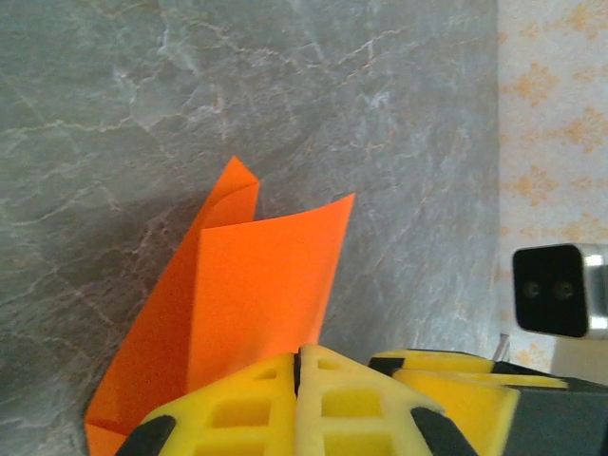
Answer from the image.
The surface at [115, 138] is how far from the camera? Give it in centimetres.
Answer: 10.4 centimetres
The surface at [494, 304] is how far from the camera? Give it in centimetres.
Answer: 51.6 centimetres
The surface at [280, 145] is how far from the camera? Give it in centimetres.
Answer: 15.8 centimetres
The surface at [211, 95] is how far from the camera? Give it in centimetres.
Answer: 12.9 centimetres
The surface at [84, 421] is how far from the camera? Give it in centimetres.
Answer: 10.0 centimetres
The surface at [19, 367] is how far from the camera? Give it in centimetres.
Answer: 8.8 centimetres
